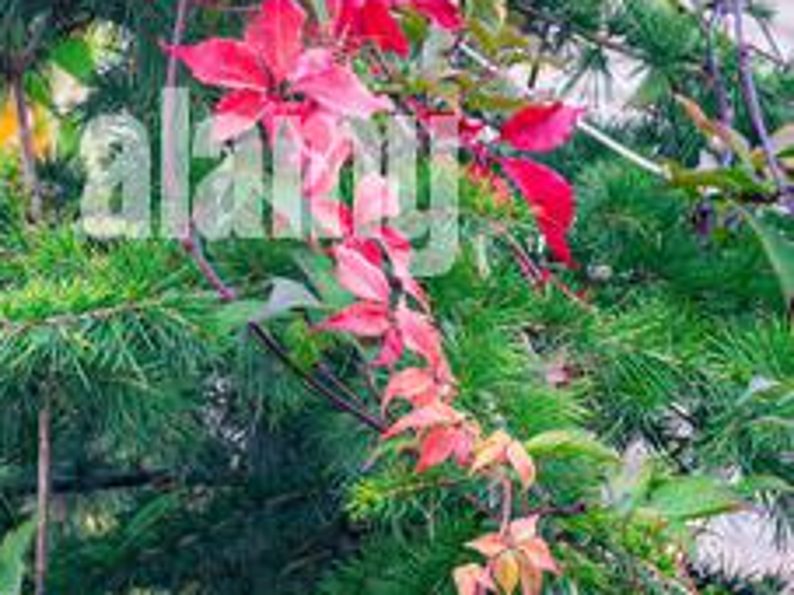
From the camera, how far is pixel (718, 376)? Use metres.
1.66
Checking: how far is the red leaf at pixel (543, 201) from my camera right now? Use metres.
1.68
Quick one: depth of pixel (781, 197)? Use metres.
1.80
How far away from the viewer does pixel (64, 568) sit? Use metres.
1.90
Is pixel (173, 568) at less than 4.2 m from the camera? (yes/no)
Yes.
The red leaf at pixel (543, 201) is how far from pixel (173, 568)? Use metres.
0.35
